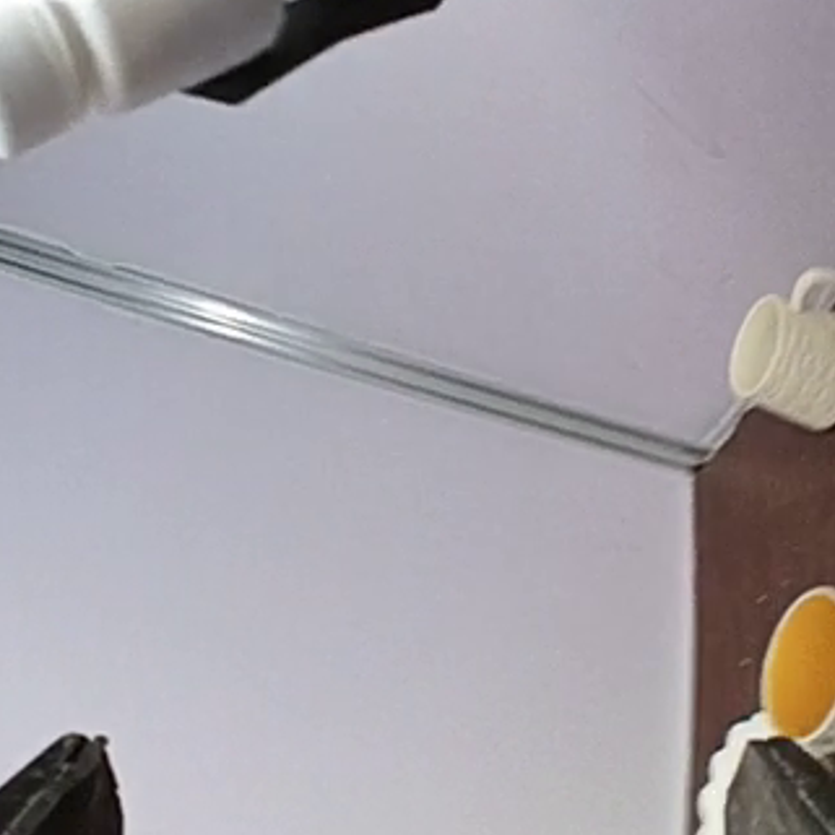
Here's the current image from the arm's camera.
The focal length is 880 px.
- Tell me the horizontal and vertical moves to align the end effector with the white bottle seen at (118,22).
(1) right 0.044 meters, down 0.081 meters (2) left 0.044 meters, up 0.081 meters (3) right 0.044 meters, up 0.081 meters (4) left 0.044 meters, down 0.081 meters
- (2) left 0.044 meters, up 0.081 meters
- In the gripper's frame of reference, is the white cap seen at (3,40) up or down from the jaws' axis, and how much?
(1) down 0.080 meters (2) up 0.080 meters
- (2) up 0.080 meters
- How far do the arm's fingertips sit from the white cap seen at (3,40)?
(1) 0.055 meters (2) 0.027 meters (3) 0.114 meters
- (3) 0.114 meters
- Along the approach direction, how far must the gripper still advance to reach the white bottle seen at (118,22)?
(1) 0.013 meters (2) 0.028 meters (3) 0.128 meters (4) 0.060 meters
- (4) 0.060 meters
